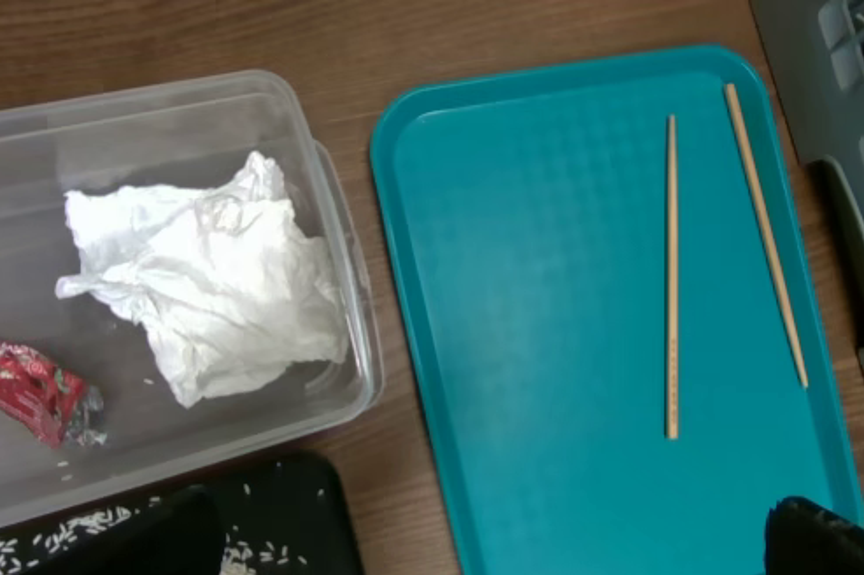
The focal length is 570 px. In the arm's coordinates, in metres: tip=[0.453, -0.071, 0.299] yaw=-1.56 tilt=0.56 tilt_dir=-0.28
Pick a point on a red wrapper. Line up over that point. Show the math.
Red wrapper: at (2, 374)
Going straight down, the gripper lands at: (416, 399)
Gap right in the picture ≈ -0.237 m
Gap up in the picture ≈ 0.015 m
Picture right, in the arm's axes = (cos(yaw), sin(yaw)) = (cos(-1.56), sin(-1.56)) = (0.011, -1.000)
Picture up, in the arm's axes = (-sin(yaw), cos(yaw)) = (1.000, 0.011)
Move = gap right · picture right + gap up · picture up = -0.237 · (0.011, -1.000) + 0.015 · (1.000, 0.011) = (0.012, 0.237) m
New position = tip + move = (0.453, -0.071) + (0.012, 0.237) = (0.465, 0.166) m
Length of the move = √(0.012² + 0.237²) = 0.237 m
Lined up before the move (within 0.02 m)? 0.237 ≥ 0.02, so no
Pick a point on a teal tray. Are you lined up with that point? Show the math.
Teal tray: at (607, 518)
Going straight down, the gripper lands at: (416, 399)
Gap right in the picture ≈ 0.137 m
Gap up in the picture ≈ -0.084 m
Picture right, in the arm's axes = (cos(yaw), sin(yaw)) = (cos(-1.56), sin(-1.56)) = (0.011, -1.000)
Picture up, in the arm's axes = (-sin(yaw), cos(yaw)) = (1.000, 0.011)
Move = gap right · picture right + gap up · picture up = 0.137 · (0.011, -1.000) + (-0.084) · (1.000, 0.011) = (-0.082, -0.138) m
New position = tip + move = (0.453, -0.071) + (-0.082, -0.138) = (0.371, -0.209) m
Length of the move = √((-0.082)² + (-0.138)²) = 0.161 m
Lined up (within 0.02 m)? 0.161 ≥ 0.02, so no
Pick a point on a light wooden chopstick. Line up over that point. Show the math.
Light wooden chopstick: at (731, 90)
Going straight down, the gripper lands at: (416, 399)
Gap right in the picture ≈ 0.237 m
Gap up in the picture ≈ 0.240 m
Picture right, in the arm's axes = (cos(yaw), sin(yaw)) = (cos(-1.56), sin(-1.56)) = (0.011, -1.000)
Picture up, in the arm's axes = (-sin(yaw), cos(yaw)) = (1.000, 0.011)
Move = gap right · picture right + gap up · picture up = 0.237 · (0.011, -1.000) + 0.240 · (1.000, 0.011) = (0.243, -0.234) m
New position = tip + move = (0.453, -0.071) + (0.243, -0.234) = (0.696, -0.305) m
Length of the move = √(0.243² + (-0.234)²) = 0.337 m
Lined up before the move (within 0.02 m)? 0.337 ≥ 0.02, so no
